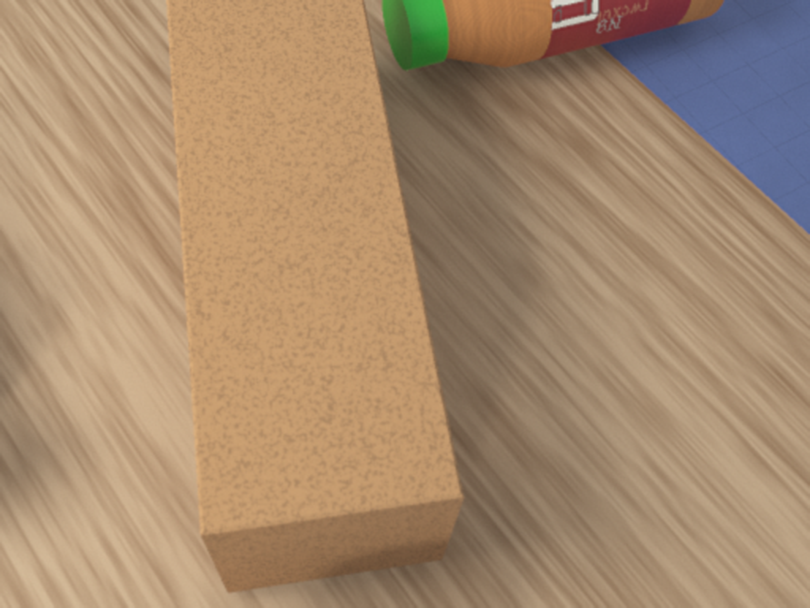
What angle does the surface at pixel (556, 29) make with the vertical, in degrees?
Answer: 11
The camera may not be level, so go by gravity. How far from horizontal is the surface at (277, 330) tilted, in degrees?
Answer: 0
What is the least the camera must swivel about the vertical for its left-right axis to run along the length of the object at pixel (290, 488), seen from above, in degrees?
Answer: 81
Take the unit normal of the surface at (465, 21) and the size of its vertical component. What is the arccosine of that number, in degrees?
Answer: 59
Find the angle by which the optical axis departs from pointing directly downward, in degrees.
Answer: 29
